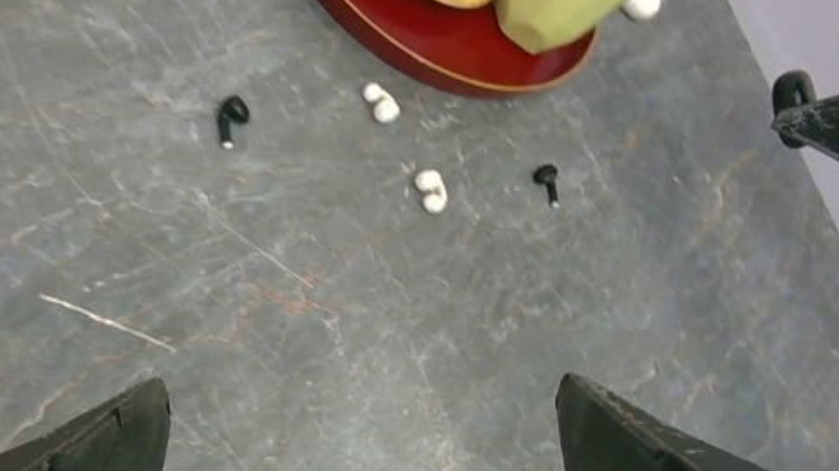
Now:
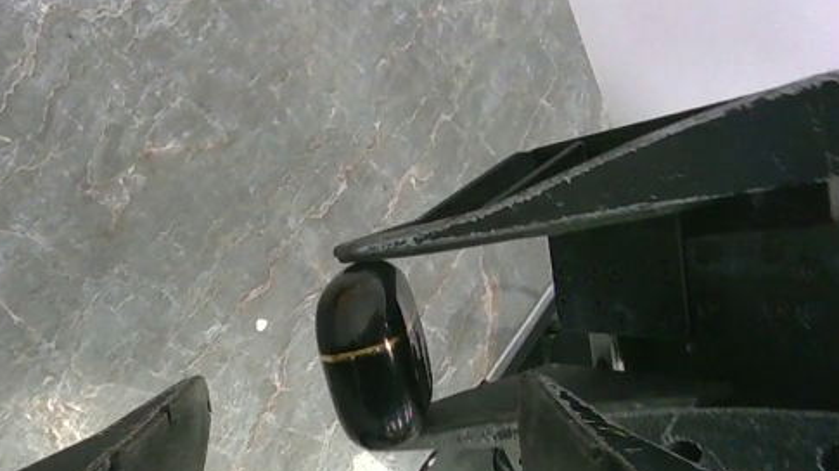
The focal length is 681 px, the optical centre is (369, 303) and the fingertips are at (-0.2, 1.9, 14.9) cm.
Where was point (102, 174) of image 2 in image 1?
[493, 317]
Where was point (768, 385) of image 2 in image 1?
out of view
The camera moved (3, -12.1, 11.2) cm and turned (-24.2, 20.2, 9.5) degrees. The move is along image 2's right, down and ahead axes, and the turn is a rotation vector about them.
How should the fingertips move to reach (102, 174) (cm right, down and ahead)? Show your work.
Same point in image 1: (493, 317)
Lens distortion: small
With the camera's turn undone = (493, 317) rotated by (24.2, -20.2, -9.5) degrees = (222, 10)
Parallax in y = 10 - 174 = -164 px
Pixels from centre = 10 - 303 = -293 px
Depth = (focal length * move down - pixels from centre * move ahead) / parallax = (681 * (-12.1) - (-293) * 11.2) / (-164) = (-8240.1 - (-3281.6)) / (-164) = -4958.5 / (-164) = 30.2 cm
Right of the camera = (x - centre x) * depth / focal length = (102 - 369) * 30.2 / 681 = -11.8 cm
Down from the camera = (y - centre y) * depth / focal length = (174 - 303) * 30.2 / 681 = -5.7 cm
Offset = (right, down, depth) - fingertips = (-11.8, -5.7, 30.2) - (-0.2, 1.9, 14.9) = (-11.6, -7.6, 15.3) cm
Is that point where the fingertips would close? no
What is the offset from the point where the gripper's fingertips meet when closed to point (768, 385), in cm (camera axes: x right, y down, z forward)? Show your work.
Same point in image 1: out of view, so can't triangulate
Depth ~ 16.5 cm
Right of the camera = (x - centre x) * depth / focal length = (768 - 369) * 16.5 / 681 = 9.7 cm
Down from the camera = (y - centre y) * depth / focal length = (385 - 303) * 16.5 / 681 = 2.0 cm
Offset = (right, down, depth) - fingertips = (9.7, 2.0, 16.5) - (-0.2, 1.9, 14.9) = (9.9, 0.1, 1.6) cm
Is that point where the fingertips would close? no
